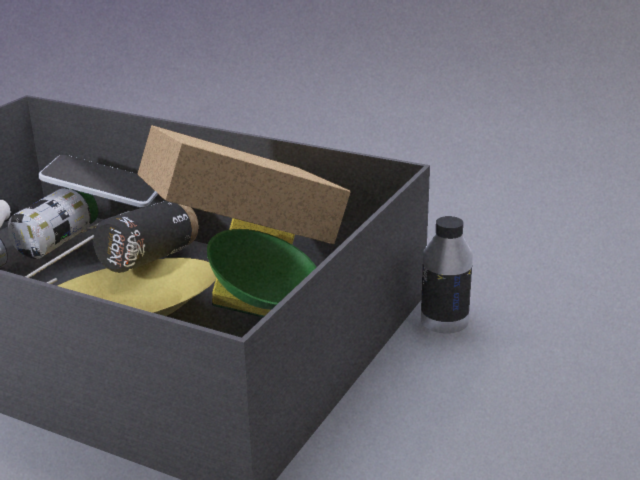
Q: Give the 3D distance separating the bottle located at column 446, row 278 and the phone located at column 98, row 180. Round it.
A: 46 cm
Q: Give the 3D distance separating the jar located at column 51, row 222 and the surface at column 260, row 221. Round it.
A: 35 cm
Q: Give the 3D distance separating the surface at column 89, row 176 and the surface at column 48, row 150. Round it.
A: 17 cm
